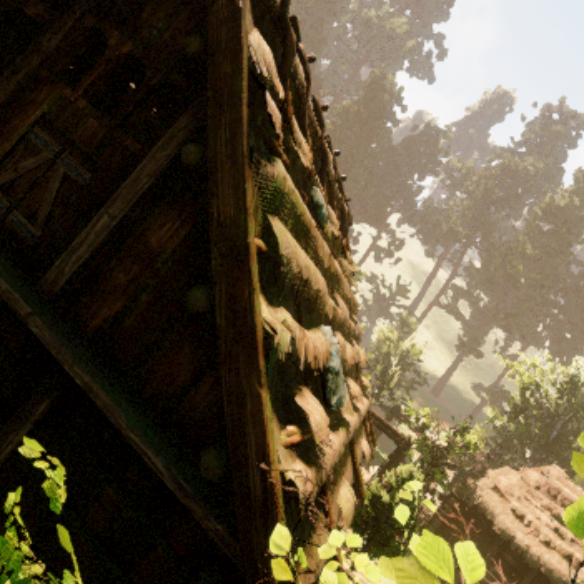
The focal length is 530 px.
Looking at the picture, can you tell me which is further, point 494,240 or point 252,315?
point 494,240

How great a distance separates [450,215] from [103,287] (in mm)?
67357

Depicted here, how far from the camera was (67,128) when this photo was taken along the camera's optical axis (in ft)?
17.0

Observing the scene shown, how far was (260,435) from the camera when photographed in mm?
3906

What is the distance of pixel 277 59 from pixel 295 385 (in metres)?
3.85

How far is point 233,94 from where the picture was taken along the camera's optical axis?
14.0ft

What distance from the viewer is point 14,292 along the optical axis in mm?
4501

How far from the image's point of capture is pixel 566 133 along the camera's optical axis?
2844 inches

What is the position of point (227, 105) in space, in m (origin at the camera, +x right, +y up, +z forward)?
(-0.55, 1.58, 4.27)

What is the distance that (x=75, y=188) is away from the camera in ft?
16.9

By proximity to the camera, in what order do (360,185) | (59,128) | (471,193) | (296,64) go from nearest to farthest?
(59,128) < (296,64) < (360,185) < (471,193)

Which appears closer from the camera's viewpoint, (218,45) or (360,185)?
(218,45)

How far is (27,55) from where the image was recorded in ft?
17.2

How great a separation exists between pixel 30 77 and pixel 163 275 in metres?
2.80

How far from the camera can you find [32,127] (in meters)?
5.32

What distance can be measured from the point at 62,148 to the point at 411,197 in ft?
212

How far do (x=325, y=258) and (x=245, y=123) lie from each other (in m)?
3.87

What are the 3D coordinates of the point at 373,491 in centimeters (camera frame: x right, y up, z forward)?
(204, -495, 1500)

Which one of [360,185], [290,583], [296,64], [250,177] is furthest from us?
[360,185]

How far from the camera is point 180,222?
4833mm

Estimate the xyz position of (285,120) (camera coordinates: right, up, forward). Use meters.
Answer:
(-0.08, 1.92, 5.68)

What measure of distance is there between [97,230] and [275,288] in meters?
1.74

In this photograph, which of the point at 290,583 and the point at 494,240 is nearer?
the point at 290,583
